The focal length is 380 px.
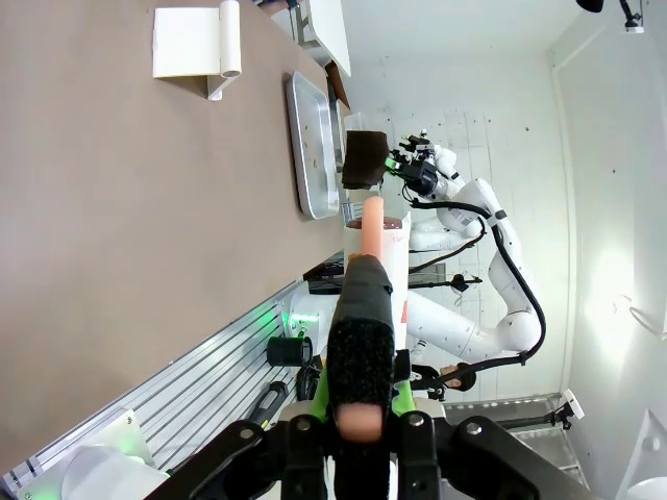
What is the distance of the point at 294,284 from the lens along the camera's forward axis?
1.125 m

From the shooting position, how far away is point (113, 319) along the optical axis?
322mm

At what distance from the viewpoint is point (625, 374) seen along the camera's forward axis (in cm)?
236.3

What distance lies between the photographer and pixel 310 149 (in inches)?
37.28

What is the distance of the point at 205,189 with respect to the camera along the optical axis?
19.57 inches

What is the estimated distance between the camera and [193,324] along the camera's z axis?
45.0cm

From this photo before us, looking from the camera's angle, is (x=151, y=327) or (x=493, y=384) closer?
(x=151, y=327)

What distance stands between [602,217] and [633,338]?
1102 mm

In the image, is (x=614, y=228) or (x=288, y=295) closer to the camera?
(x=288, y=295)

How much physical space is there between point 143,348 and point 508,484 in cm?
37.4

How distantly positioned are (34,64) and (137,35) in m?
0.157

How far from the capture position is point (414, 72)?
3720mm

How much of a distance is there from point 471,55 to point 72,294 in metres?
4.219

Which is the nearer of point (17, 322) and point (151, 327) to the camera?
point (17, 322)

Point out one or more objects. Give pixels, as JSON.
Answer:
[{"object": "pinkish stick", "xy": [372, 216]}]

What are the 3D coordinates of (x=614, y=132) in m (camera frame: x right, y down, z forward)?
(2.235, -0.978, 2.319)

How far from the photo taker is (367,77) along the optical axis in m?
3.899

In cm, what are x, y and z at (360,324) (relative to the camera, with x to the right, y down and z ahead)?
(0.7, 1.8, 10.0)
